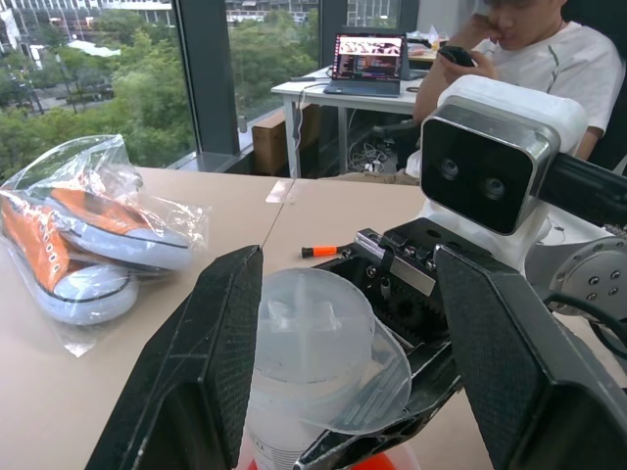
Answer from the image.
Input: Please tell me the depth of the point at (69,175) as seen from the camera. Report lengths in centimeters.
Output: 43.5 cm
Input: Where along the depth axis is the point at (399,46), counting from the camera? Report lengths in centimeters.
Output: 121.8 cm
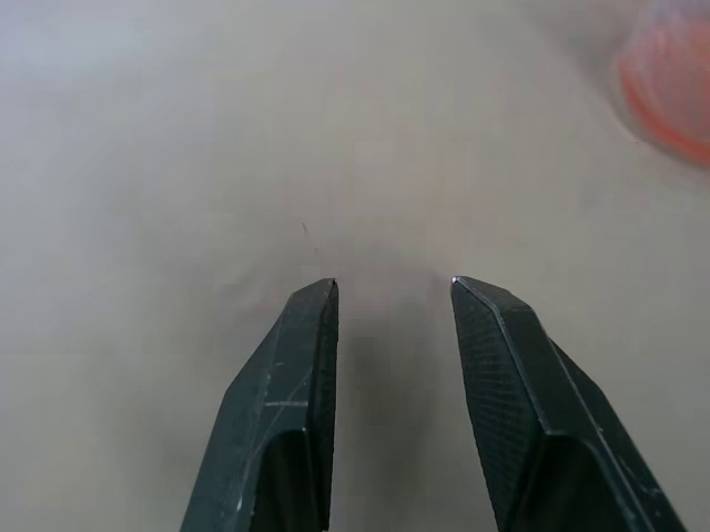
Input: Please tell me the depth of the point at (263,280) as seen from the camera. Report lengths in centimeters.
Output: 11.6 cm
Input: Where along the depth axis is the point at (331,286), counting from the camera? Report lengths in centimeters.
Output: 9.3 cm
